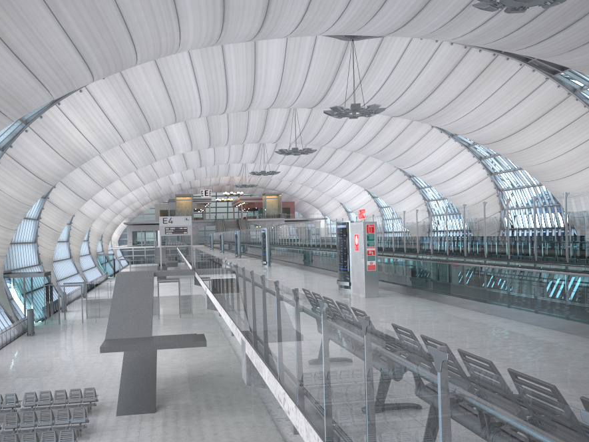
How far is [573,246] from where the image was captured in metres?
11.1

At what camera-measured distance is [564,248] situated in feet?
37.1

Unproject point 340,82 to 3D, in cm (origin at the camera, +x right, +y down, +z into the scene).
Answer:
(334, -1011, 4340)

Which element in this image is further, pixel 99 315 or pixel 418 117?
pixel 418 117

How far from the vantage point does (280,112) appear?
58.7 metres

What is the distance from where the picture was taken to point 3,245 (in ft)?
136

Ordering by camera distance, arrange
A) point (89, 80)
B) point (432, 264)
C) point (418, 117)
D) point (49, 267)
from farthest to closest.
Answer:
point (49, 267), point (418, 117), point (89, 80), point (432, 264)

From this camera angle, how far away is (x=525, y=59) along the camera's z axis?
4169cm

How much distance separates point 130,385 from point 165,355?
9284 millimetres

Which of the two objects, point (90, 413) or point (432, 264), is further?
point (90, 413)

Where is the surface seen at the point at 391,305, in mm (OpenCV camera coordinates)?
(2062, 1791, 12566)

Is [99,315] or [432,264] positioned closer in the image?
[432,264]

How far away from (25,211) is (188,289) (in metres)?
13.7

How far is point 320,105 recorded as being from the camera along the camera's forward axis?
158 feet

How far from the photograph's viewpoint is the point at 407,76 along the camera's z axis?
43.1 m

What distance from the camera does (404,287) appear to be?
48.4ft

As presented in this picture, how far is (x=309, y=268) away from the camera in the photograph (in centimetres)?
2463

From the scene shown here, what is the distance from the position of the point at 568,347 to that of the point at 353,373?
517 cm

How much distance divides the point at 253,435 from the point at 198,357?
13.1 metres

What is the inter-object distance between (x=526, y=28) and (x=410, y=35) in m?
5.89

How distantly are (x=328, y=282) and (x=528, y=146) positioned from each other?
118 ft

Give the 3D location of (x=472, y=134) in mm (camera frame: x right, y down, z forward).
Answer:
(15053, -7295, 50686)

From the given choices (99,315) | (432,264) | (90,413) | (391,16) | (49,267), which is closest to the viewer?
(432,264)
